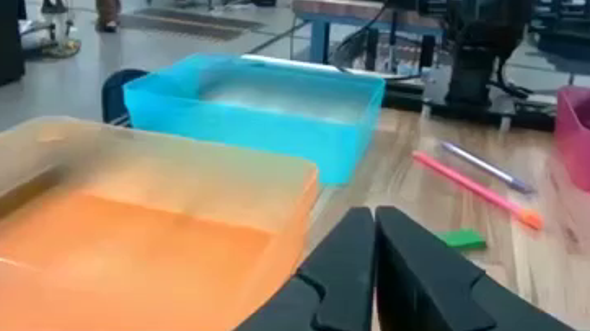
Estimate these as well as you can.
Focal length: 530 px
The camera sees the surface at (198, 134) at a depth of 55.2 cm.
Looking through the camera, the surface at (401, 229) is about 9.3 cm away.
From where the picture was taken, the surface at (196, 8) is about 557.8 cm away.
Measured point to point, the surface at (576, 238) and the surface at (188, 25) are 512.8 cm apart.
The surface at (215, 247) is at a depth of 42.0 cm.
